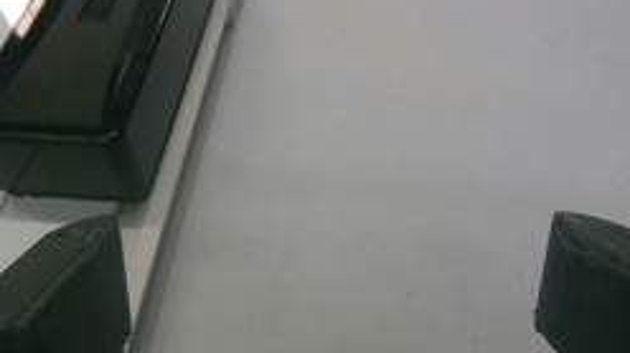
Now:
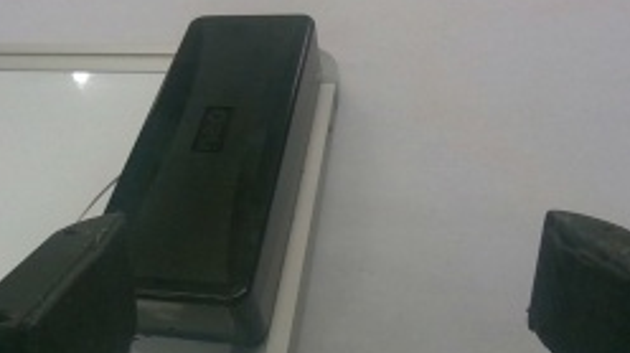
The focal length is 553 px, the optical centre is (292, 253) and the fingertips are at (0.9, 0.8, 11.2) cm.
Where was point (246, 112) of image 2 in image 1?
out of view
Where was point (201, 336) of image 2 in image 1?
[79, 195]
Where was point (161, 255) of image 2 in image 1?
[36, 105]
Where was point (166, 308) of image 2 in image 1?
[27, 152]
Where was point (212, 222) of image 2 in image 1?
[90, 78]
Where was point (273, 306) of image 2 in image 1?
[155, 166]
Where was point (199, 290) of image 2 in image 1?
[67, 133]
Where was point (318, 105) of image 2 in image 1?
out of view
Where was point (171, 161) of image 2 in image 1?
[56, 28]
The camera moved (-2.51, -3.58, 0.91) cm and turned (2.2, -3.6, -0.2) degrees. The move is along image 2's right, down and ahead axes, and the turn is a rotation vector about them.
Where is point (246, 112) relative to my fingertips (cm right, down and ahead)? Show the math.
Match in image 1: out of view, so can't triangulate
Estimated depth ≈ 17.8 cm
Right of the camera = (x - centre x) * depth / focal length = (246 - 292) * 17.8 / 553 = -1.5 cm
Down from the camera = (y - centre y) * depth / focal length = (112 - 253) * 17.8 / 553 = -4.5 cm
From the fingertips = (right, down, depth) - fingertips = (-1.5, -4.5, 17.8) - (0.9, 0.8, 11.2) = (-2.4, -5.3, 6.6) cm
If I closed now, would that point be between the fingertips? no
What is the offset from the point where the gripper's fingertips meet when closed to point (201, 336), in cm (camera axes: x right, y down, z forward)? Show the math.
Match in image 1: (79, 195)
Lens distortion: small
Corrected for the turn = (79, 195) rotated by (-2.2, 3.6, 0.2) degrees = (119, 217)
Disparity in y = 217 - 336 = -119 px
Pixels from centre = 217 - 253 = -36 px
Depth = (focal length * move down - pixels from centre * move ahead) / disparity = (553 * (-3.58) - (-36) * 0.91) / (-119) = (-1979.74 - (-32.76)) / (-119) = -1946.98 / (-119) = 16.4 cm
Right of the camera = (x - centre x) * depth / focal length = (201 - 292) * 16.4 / 553 = -2.7 cm
Down from the camera = (y - centre y) * depth / focal length = (336 - 253) * 16.4 / 553 = 2.5 cm
From the fingertips = (right, down, depth) - fingertips = (-2.7, 2.5, 16.4) - (0.9, 0.8, 11.2) = (-3.6, 1.7, 5.2) cm
If I closed now, would that point be between the fingertips? no
